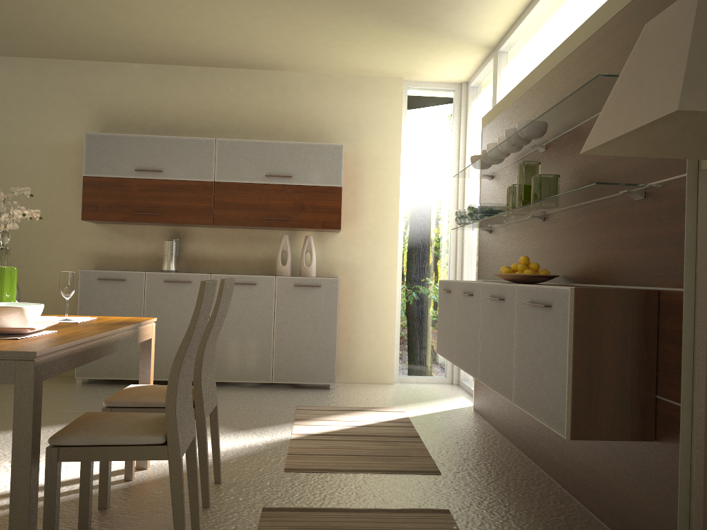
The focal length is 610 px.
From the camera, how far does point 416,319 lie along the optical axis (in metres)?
6.08

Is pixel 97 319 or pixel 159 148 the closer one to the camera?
pixel 97 319

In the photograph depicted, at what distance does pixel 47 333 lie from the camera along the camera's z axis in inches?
93.0

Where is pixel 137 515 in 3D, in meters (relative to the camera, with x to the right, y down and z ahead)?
(-0.92, 1.07, 2.61)

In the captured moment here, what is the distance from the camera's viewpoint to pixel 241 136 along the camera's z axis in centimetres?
588

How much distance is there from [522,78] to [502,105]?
24 cm

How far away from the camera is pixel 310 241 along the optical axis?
225 inches

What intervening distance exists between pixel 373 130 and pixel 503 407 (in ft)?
9.92

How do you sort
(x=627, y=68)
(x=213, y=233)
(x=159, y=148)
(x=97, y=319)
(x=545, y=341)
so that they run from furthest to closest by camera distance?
1. (x=213, y=233)
2. (x=159, y=148)
3. (x=97, y=319)
4. (x=545, y=341)
5. (x=627, y=68)

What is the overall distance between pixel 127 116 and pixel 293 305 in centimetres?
241

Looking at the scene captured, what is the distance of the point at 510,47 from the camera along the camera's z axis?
4774 mm

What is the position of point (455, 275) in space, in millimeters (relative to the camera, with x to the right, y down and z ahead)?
(1013, 106, 6087)

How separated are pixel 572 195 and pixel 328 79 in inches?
151

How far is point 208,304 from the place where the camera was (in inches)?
92.3

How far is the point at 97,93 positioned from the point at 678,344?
545 cm

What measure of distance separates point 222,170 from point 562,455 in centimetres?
376

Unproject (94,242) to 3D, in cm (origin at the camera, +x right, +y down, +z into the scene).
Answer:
(-244, -21, 579)

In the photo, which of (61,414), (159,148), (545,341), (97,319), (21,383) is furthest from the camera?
(159,148)

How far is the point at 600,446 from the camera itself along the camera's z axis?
2.73m

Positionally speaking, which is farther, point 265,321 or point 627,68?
point 265,321

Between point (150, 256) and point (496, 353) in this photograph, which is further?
point (150, 256)

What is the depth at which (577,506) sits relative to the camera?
9.44 ft

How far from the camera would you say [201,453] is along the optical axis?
2716 mm
